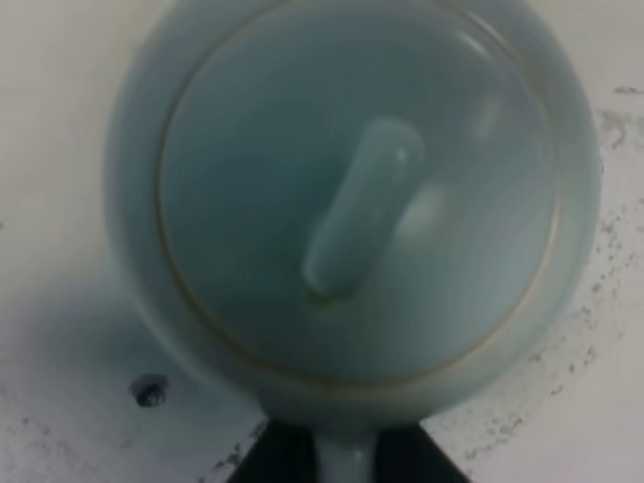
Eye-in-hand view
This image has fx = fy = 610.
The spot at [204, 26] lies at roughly 0.176 meters from the camera.
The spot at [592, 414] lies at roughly 0.193 meters from the camera.
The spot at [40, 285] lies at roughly 0.184 meters from the camera.
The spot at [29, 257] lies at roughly 0.183 meters from the camera.
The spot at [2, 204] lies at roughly 0.182 meters from the camera.
